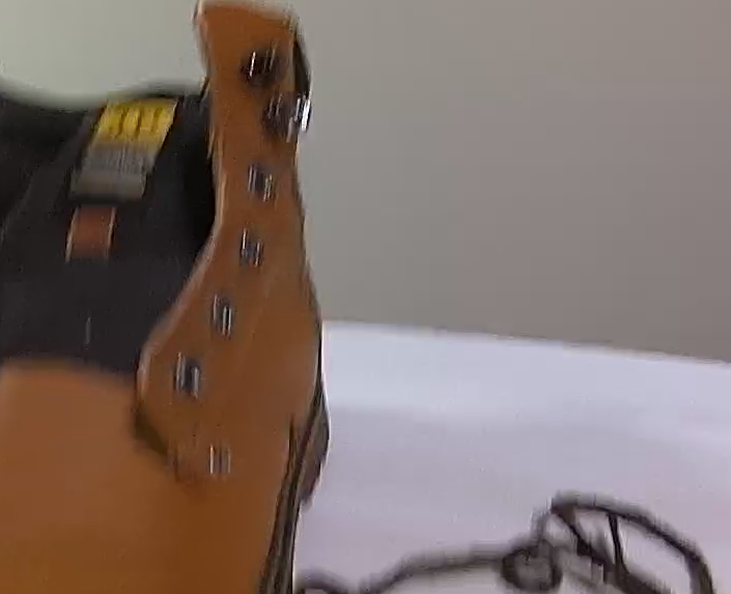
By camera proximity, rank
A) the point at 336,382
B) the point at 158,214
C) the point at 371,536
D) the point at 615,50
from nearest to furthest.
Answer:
the point at 158,214 → the point at 371,536 → the point at 336,382 → the point at 615,50

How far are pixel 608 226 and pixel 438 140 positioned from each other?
1.369 feet

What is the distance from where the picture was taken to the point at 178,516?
164 mm

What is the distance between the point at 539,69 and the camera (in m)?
1.589

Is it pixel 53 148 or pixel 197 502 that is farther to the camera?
pixel 53 148

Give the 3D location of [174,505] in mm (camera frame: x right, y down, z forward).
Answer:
(-43, 47, 165)

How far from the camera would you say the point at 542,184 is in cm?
167.4

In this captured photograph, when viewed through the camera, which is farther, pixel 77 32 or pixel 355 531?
pixel 77 32

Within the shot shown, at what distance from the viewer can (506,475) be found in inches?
12.03

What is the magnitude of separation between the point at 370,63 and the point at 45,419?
5.240 ft

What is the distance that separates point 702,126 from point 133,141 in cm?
157.8

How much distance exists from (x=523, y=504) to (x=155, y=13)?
1.726 meters

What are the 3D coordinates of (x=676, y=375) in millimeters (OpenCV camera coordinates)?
(171, 35, 395)

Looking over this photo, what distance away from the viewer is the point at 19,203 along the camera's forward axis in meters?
0.217

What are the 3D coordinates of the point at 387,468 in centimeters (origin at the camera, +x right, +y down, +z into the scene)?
(1.0, 7.0, 31.3)

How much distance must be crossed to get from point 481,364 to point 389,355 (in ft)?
0.171

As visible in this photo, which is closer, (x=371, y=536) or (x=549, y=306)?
(x=371, y=536)

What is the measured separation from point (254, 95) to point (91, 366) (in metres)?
0.082

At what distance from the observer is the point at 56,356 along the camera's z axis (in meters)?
0.189

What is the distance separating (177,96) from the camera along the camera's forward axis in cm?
23.6

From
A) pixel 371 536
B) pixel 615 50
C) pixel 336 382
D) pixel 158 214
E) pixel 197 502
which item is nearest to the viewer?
pixel 197 502

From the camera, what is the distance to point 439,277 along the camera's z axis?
1806mm

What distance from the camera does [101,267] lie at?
0.671ft
